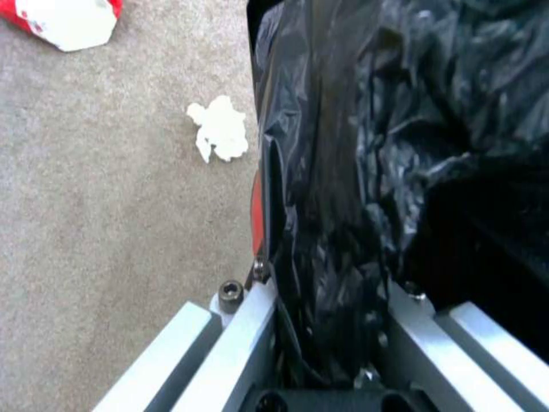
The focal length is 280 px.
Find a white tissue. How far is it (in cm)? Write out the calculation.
Location: (222, 132)
Endpoints: (196, 136), (243, 122)
Size in the image = √((243 − 196)² + (136 − 122)²) = 49 px
Physical size ≈ 7.2 cm
Distance from the camera = focal length × physical size ÷ size in the image = 280 × 7.2 ÷ 49 = 41.1 cm
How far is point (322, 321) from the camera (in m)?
0.11
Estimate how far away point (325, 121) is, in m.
0.10
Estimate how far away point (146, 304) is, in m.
0.32
